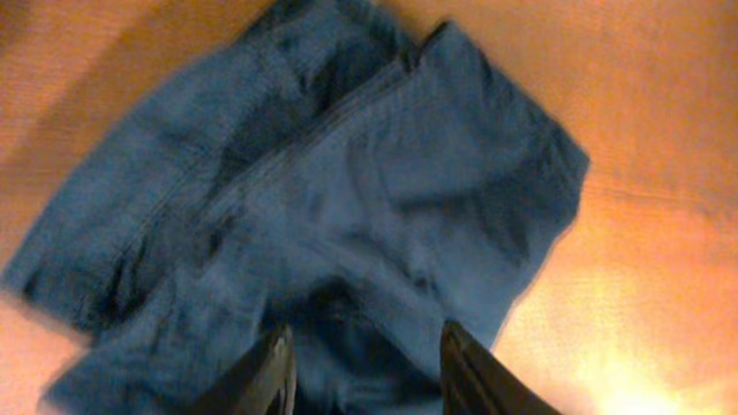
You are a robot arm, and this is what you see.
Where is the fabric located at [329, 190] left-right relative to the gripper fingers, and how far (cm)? Left 2.7 centimeters.
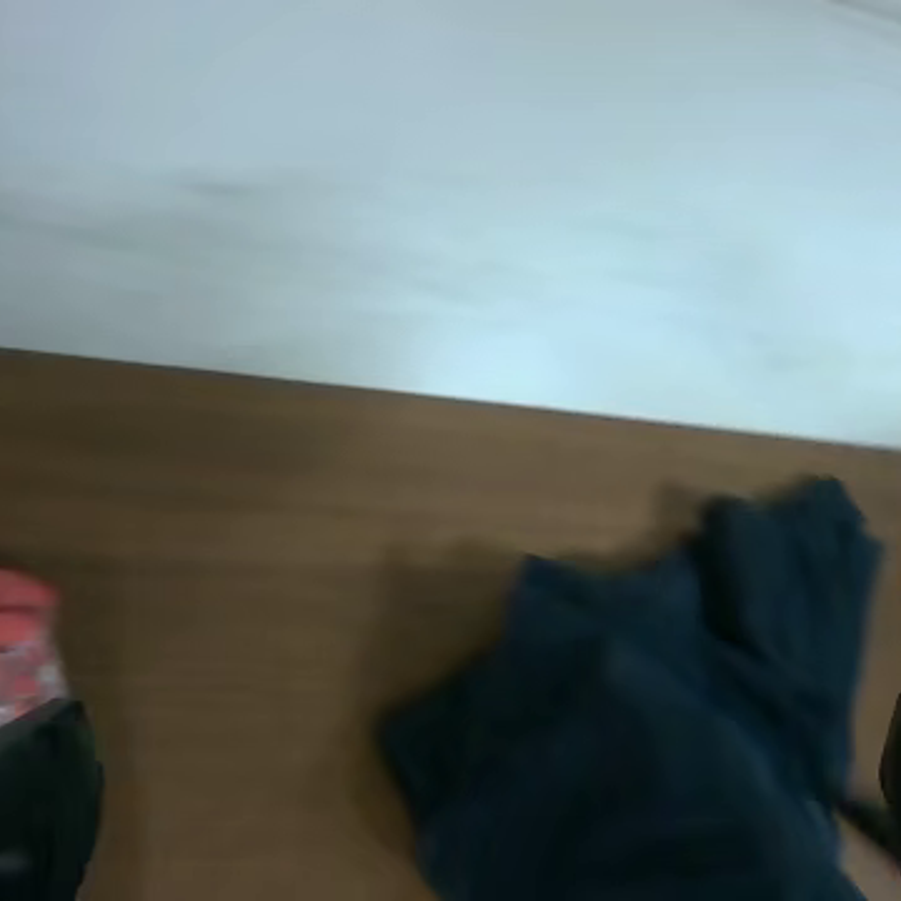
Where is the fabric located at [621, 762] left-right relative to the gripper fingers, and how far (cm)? Right 6.6 centimeters.
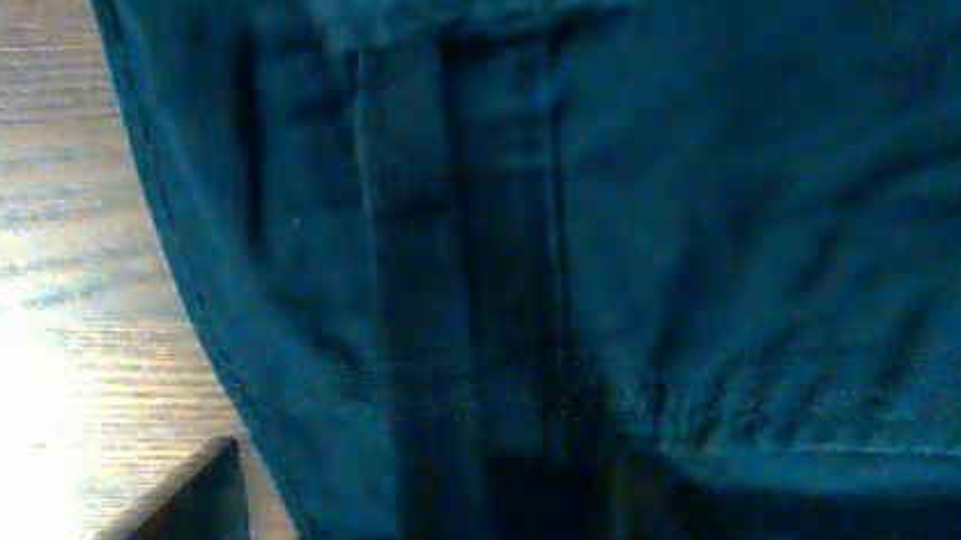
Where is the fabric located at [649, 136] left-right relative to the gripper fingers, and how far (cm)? Right 3.8 centimeters.
